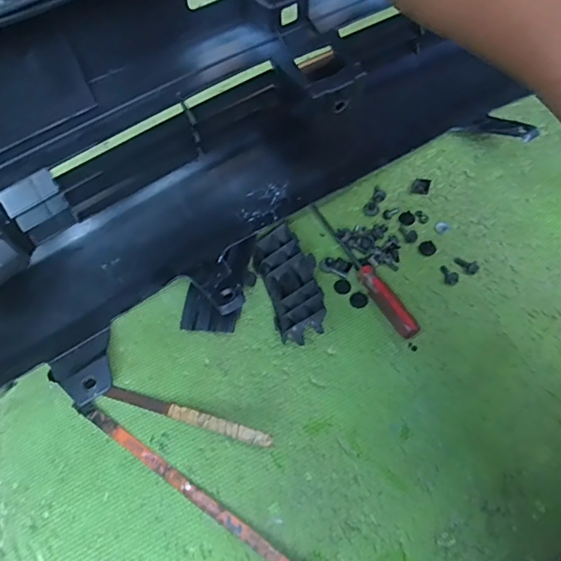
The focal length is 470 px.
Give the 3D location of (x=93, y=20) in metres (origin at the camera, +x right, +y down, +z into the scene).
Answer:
(-0.176, -0.245, 0.447)

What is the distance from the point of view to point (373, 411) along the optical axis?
48.0cm

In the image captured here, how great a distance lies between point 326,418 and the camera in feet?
1.564

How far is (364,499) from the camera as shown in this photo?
1.445ft

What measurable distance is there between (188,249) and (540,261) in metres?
0.411

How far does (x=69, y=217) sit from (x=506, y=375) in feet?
1.565

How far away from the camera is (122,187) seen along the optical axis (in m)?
0.484

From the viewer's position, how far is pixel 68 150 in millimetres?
438

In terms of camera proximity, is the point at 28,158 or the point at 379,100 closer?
the point at 28,158

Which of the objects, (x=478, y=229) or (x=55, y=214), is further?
(x=478, y=229)

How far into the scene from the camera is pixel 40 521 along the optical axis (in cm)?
41.6

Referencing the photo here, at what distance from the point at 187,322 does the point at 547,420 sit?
38.1 cm

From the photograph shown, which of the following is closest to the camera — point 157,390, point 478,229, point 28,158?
point 28,158

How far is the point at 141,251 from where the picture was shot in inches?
21.69

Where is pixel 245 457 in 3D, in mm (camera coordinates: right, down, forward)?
(-33, 167, 446)

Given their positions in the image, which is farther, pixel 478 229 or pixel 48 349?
pixel 478 229

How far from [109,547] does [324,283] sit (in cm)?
33.4

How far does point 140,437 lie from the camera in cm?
44.8

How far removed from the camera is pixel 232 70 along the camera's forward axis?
48.9 cm

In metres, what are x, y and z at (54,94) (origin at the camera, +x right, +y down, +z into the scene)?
(-0.210, -0.173, 0.441)

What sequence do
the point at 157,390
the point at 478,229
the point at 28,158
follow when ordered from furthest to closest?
the point at 478,229
the point at 157,390
the point at 28,158

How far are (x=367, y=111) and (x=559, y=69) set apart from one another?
0.417 m

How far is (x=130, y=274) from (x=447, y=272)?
36.5 cm
